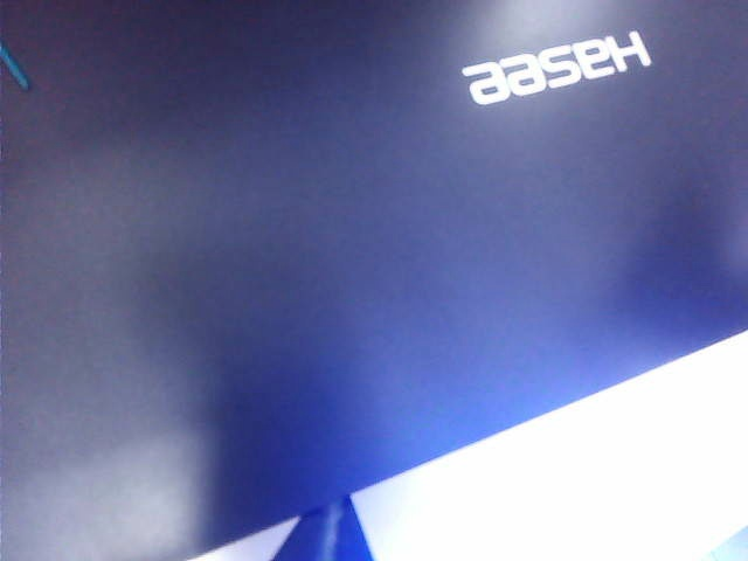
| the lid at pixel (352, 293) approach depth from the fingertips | 1.4 in |
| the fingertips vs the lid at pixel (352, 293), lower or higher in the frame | lower |
